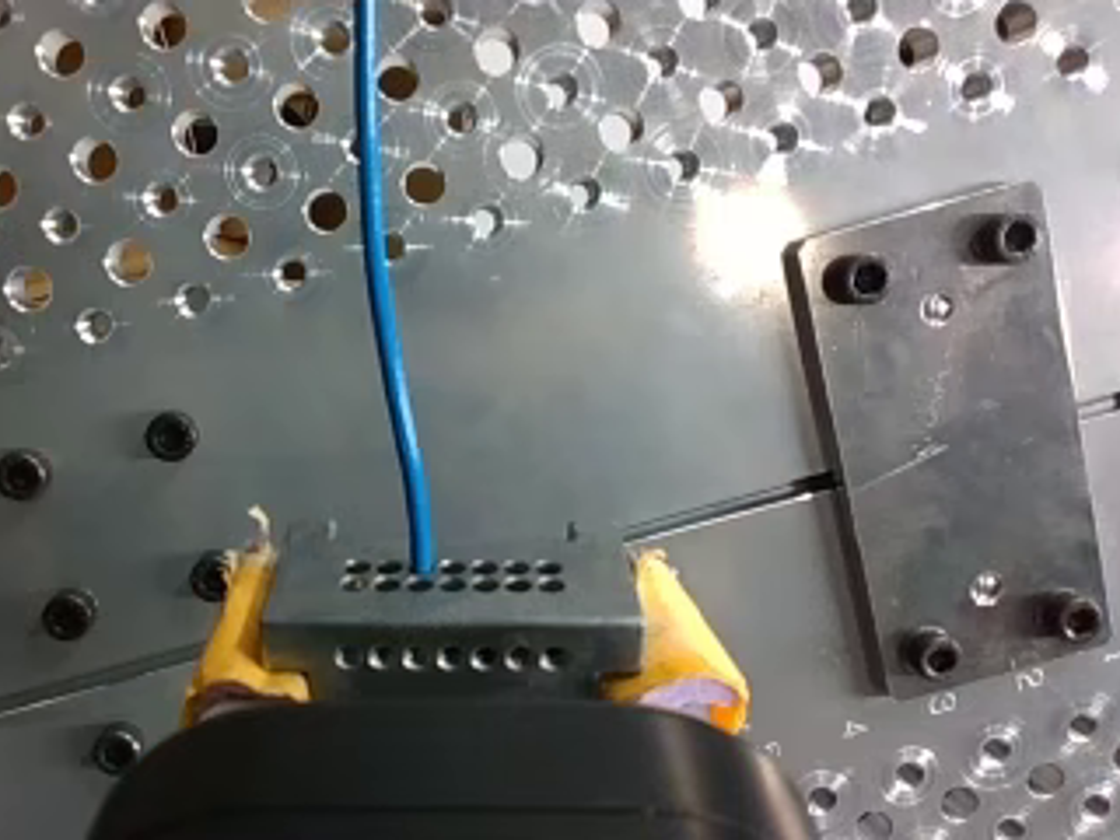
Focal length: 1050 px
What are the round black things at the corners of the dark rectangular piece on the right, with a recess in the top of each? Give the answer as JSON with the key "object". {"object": "socket-head bolts"}
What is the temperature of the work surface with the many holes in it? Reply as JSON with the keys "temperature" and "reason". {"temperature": null, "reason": "The photo can't show how warm or cold the surface is."}
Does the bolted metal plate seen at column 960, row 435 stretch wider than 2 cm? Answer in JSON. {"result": true}
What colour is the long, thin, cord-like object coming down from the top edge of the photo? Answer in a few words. Bright blue
